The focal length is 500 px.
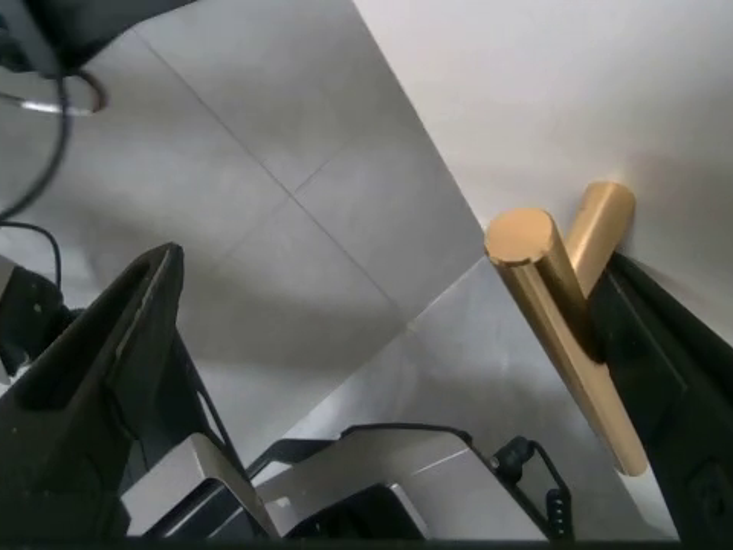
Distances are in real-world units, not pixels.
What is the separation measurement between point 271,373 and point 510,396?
41.1 centimetres

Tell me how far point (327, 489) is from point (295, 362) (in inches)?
13.23

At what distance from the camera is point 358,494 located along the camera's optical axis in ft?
1.866

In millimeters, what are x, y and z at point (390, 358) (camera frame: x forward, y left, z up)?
(950, -42, -157)

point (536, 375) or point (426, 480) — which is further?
point (536, 375)

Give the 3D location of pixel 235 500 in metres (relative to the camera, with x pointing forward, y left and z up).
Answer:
(0.379, 0.101, -0.173)

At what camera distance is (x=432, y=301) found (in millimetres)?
941

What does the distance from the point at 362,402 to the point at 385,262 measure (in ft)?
0.915

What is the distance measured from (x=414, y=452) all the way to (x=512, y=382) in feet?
1.031

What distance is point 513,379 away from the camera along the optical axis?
81.8 centimetres

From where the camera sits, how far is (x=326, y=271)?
831 mm

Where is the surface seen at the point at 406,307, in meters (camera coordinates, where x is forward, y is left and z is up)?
(0.928, -0.072, -0.060)

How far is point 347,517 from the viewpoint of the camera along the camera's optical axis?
56.5 centimetres

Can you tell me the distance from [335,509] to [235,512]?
0.719ft

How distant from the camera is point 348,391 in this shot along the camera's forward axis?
3.176 feet

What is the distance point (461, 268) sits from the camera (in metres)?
0.930

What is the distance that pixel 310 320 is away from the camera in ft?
2.816

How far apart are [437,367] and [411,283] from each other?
0.506 feet

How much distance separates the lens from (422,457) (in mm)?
553
